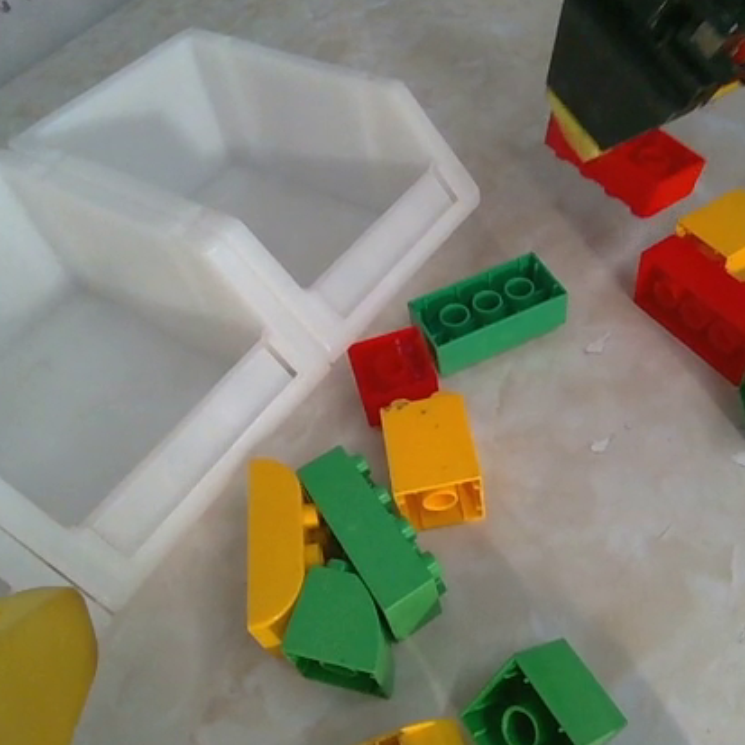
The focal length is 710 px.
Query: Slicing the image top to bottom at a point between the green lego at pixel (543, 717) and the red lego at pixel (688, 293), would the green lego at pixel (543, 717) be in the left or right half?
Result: left
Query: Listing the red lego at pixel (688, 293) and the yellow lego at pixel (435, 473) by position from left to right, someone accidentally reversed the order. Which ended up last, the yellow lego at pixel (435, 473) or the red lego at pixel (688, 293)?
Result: the yellow lego
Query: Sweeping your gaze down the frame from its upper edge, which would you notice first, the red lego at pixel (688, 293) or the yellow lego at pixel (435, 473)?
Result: the red lego
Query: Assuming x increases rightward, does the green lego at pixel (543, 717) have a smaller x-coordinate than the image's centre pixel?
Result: no
